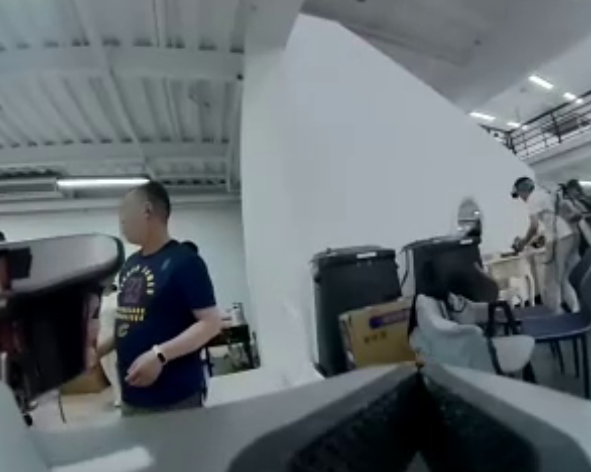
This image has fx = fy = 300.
Prompt: Can you tell how far the point at (581, 27) is from the camera? In feet, please. Round it. Return JSON.
Response: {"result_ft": 11}

Prompt: Is the point at (495, 255) nearer to the camera than the point at (329, 347), or the other way round? Return JSON.
Response: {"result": "point at (329, 347)"}

Prompt: What distance is the point at (460, 335) from the camera at? In feet, please. Round it. Return JSON.
Response: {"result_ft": 3}

Prompt: distance camera the point at (210, 41)
In feet, please. Round it. Return JSON.
Response: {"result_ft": 7}

Prompt: How much farther than the point at (438, 307) is the point at (396, 275) from the camera? In feet, please. Round it. Return JSON.
Response: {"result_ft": 2}

Prompt: how far apart the point at (396, 275) and the point at (495, 255)
In feet, please. Round it. Return JSON.
Response: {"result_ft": 6}

Prompt: So how far is the point at (210, 41) from the point at (581, 27)? In feet, please. Round it. Return JSON.
Response: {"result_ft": 23}

